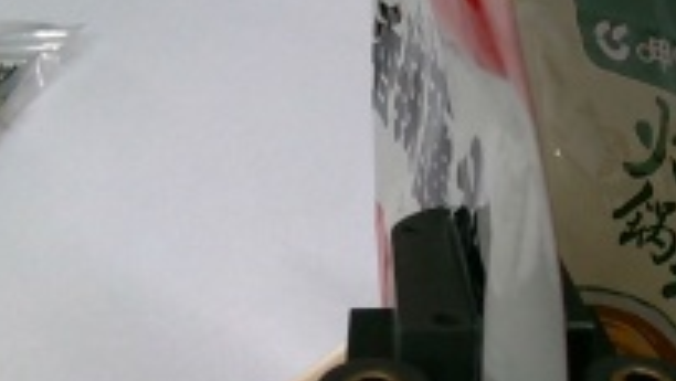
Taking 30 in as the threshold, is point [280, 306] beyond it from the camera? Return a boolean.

False

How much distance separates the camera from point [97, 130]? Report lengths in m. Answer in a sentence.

The distance from the camera to point [97, 130] is 0.447 m.

